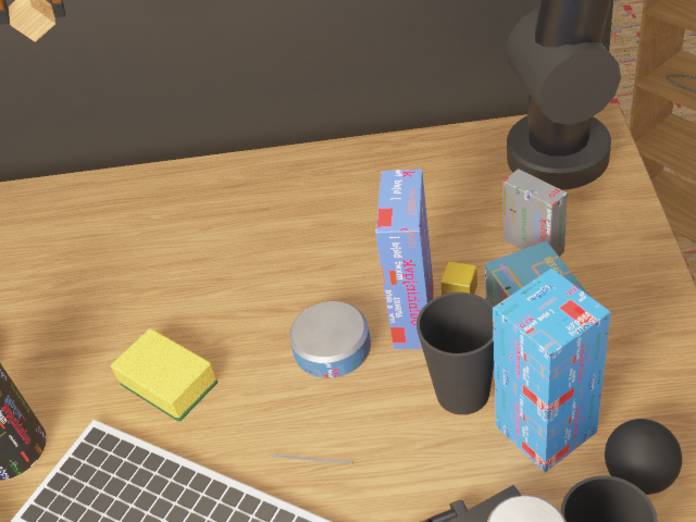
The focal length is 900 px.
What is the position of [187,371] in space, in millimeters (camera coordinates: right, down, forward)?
(-167, 115, 937)

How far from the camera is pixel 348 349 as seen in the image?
92.9 cm

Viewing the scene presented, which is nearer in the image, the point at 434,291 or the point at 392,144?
the point at 434,291

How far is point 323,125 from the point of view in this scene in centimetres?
134.4

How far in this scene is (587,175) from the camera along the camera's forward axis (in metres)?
1.090

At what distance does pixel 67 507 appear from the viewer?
86.8cm

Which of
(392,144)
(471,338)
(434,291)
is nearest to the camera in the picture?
(471,338)

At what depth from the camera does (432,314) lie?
867 mm

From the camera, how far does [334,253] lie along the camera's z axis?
1080mm

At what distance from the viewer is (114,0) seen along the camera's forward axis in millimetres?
1188

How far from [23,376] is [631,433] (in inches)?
25.69

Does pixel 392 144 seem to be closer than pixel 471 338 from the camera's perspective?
No

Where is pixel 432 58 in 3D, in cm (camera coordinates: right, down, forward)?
(11.9, -28.7, 126.7)

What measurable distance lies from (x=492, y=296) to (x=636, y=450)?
0.238 m

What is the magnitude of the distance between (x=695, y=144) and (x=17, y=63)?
64.41 inches

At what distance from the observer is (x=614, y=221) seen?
3.463ft

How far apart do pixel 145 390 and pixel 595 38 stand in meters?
0.619

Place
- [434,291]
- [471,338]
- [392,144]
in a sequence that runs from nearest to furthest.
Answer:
1. [471,338]
2. [434,291]
3. [392,144]

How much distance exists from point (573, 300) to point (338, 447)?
0.287 metres

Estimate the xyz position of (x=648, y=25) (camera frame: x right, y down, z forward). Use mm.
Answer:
(677, -530, 2010)

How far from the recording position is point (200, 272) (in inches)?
42.86

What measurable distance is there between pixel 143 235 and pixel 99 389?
241mm
